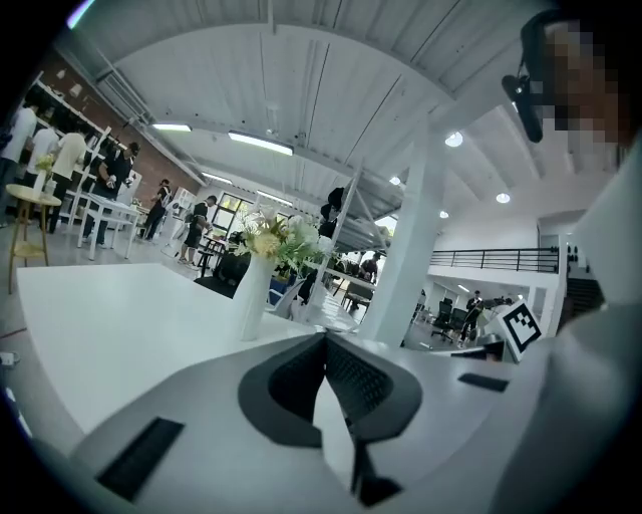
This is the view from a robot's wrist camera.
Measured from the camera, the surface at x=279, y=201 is 4.70 metres away.
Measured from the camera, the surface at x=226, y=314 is 0.44 metres away.
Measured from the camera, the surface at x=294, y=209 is 4.96 metres away.
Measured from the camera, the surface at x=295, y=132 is 2.05 metres away.
